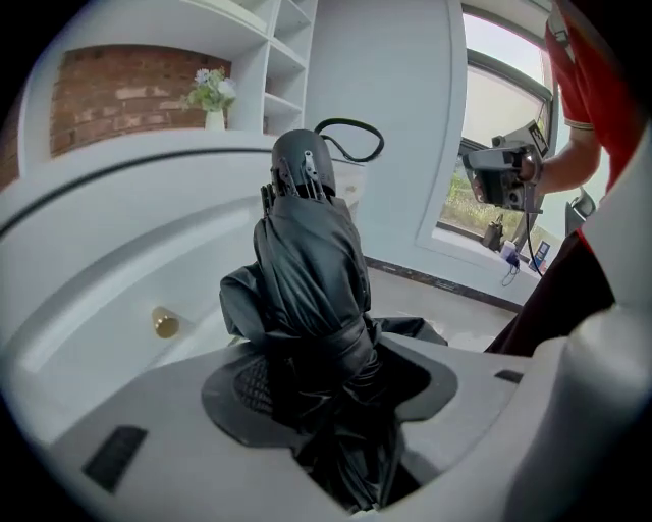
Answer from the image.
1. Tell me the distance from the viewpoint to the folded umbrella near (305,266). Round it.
8 cm
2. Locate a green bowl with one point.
not visible
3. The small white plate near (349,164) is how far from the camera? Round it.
small white plate not found
